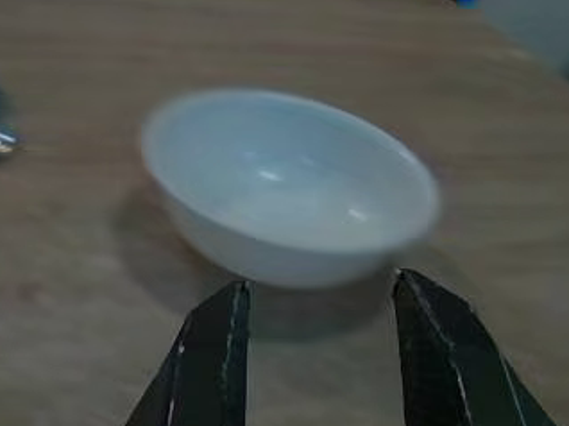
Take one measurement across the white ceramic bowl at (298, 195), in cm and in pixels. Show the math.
True size: about 13.2 cm
Opposite edges: (144, 144), (420, 236)
Apparent size = sqrt((420 - 144)^2 + (236 - 144)^2) = 291 px
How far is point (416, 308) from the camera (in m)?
0.097
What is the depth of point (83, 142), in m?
0.412
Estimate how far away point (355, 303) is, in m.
0.343
